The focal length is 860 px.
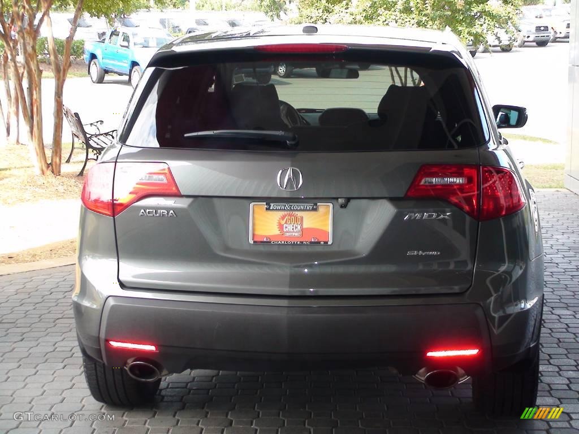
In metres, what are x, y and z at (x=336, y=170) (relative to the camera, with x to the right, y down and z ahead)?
(0.18, -0.18, 3.35)

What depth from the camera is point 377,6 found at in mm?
18234

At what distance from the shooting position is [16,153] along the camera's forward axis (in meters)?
15.1

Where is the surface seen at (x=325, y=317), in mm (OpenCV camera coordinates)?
(138, 386, 3324)

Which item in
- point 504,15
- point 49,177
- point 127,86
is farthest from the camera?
point 127,86

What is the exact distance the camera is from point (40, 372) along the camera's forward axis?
16.1 ft

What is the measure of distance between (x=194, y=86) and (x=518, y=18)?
17204 mm

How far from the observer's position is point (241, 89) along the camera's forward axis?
388 cm

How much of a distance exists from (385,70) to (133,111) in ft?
6.43

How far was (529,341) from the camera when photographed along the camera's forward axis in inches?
142

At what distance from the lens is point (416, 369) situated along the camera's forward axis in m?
3.50

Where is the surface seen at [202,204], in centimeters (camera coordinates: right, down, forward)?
(-34, -5, 341)

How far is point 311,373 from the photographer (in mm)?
4840

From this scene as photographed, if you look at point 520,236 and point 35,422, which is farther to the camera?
point 35,422

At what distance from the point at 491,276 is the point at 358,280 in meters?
0.53

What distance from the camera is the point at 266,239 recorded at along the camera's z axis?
338cm

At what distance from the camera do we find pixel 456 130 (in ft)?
11.7

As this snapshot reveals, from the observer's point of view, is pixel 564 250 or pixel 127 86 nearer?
pixel 564 250

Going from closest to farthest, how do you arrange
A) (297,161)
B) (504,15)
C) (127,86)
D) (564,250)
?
(297,161)
(564,250)
(504,15)
(127,86)

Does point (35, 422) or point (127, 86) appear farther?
point (127, 86)

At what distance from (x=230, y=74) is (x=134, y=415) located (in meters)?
1.85

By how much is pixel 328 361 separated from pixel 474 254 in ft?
2.34

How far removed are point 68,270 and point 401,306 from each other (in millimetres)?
4785
